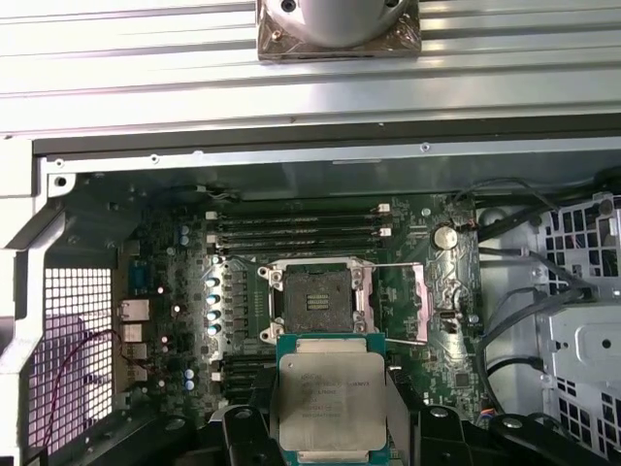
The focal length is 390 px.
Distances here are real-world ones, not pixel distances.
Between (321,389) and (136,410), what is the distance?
23.3 centimetres

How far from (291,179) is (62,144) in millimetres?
143

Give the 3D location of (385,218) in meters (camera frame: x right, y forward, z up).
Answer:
(0.065, 0.326, 0.016)

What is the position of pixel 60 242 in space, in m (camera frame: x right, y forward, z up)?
(-0.143, 0.221, -0.003)

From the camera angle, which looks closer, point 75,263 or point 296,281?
point 75,263

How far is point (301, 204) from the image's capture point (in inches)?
13.45

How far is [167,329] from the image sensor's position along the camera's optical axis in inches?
13.21

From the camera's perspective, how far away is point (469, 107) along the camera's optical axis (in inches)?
7.86

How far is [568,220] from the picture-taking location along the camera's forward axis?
31.0 cm

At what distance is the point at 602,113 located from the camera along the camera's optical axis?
196 millimetres

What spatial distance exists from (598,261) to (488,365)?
0.412 feet

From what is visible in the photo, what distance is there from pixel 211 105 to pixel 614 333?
11.35 inches

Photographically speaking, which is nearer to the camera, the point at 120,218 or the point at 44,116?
the point at 44,116

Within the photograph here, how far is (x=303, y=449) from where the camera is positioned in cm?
15.3

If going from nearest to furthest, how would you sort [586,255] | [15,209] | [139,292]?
[15,209]
[586,255]
[139,292]

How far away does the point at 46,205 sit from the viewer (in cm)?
20.0

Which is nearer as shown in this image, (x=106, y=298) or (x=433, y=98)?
(x=433, y=98)

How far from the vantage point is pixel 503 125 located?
0.632ft

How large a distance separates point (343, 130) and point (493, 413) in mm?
266

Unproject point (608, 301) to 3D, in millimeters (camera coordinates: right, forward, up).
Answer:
(208, 263, -44)

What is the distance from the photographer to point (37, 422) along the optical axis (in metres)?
0.213

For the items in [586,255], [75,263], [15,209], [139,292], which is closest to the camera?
[15,209]

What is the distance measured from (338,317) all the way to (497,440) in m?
0.231
